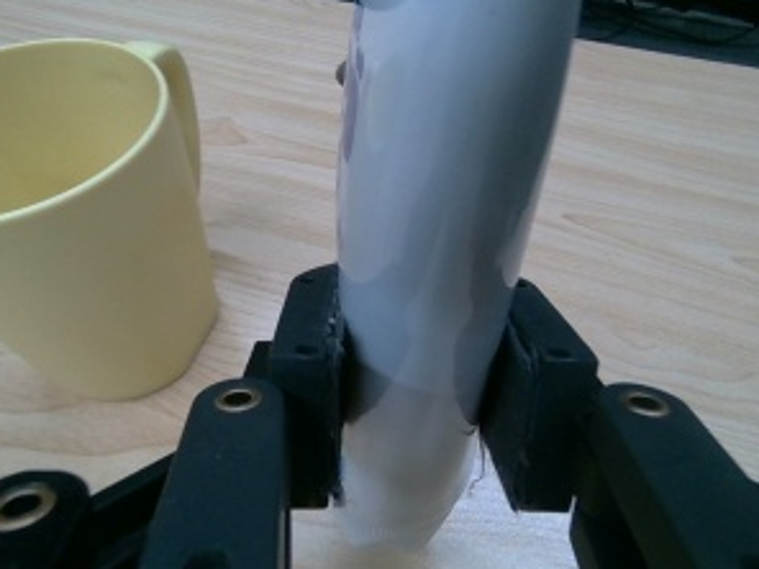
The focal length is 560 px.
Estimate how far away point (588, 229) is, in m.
0.261
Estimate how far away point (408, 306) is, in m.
0.075
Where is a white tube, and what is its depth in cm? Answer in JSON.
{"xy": [457, 67], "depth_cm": 5.6}
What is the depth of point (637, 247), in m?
0.254
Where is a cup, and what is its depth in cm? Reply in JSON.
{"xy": [14, 170], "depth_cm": 19.7}
